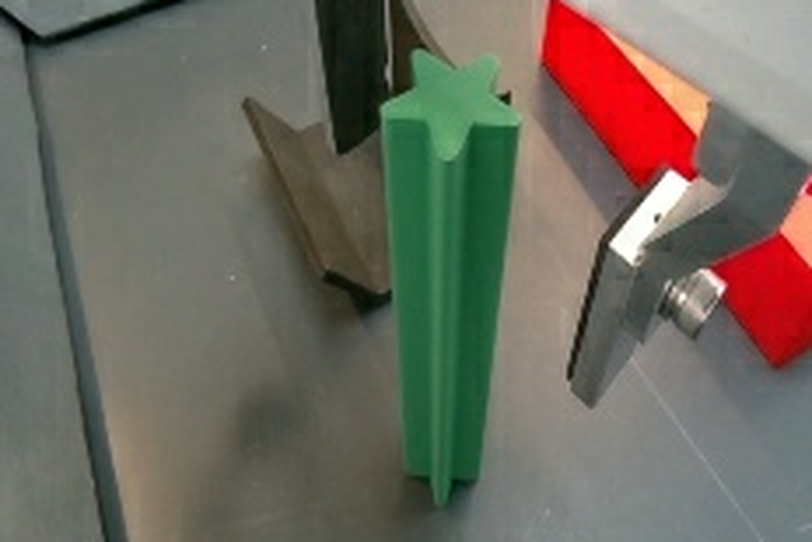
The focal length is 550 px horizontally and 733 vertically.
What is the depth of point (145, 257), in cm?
31.5
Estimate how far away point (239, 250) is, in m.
0.317
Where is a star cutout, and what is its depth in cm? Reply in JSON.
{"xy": [453, 99], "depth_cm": 13.7}
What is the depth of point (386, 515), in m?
0.246
